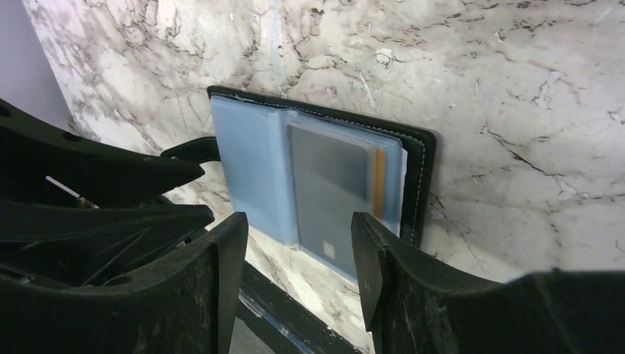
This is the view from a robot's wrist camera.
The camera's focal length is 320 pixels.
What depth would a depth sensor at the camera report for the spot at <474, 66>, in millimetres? 110 mm
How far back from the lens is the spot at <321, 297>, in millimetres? 249 mm
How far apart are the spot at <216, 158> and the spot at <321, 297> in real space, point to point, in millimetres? 136 mm
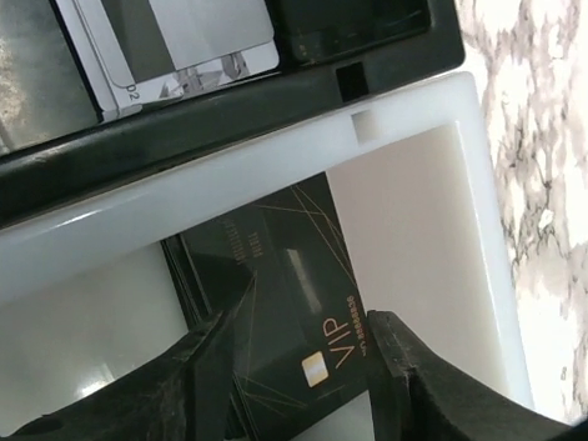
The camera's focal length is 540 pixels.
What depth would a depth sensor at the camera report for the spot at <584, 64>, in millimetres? 273 mm
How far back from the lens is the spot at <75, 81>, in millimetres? 163 mm
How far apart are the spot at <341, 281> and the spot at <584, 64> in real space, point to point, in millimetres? 187 mm
